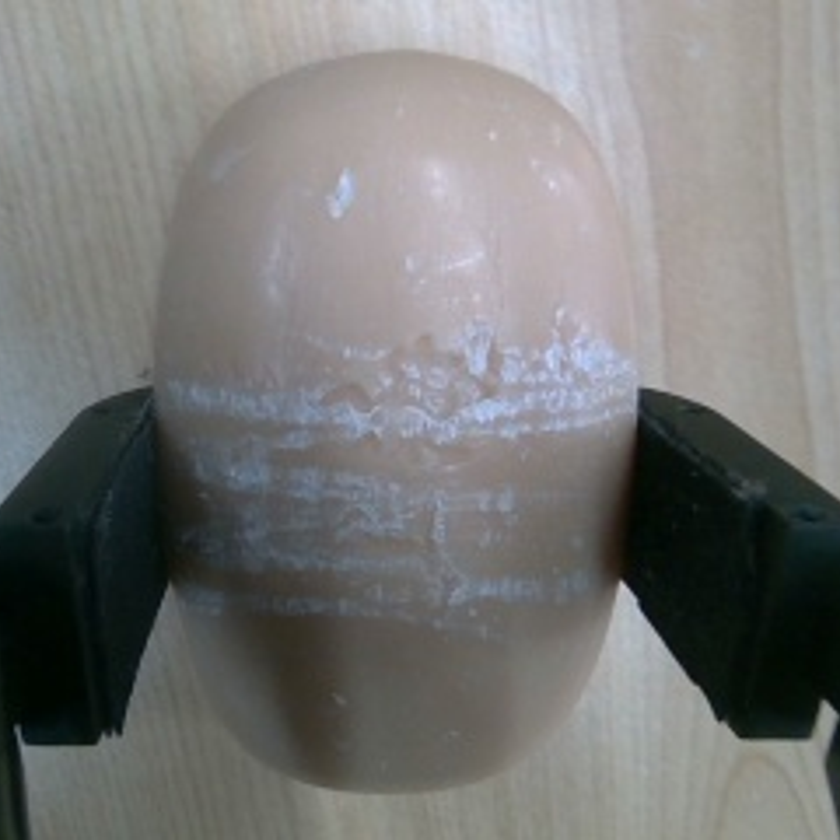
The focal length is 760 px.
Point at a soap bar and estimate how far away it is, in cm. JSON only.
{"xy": [397, 376], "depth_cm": 7.1}
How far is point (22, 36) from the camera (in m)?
0.099
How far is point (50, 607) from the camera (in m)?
0.066
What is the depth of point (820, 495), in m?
0.070
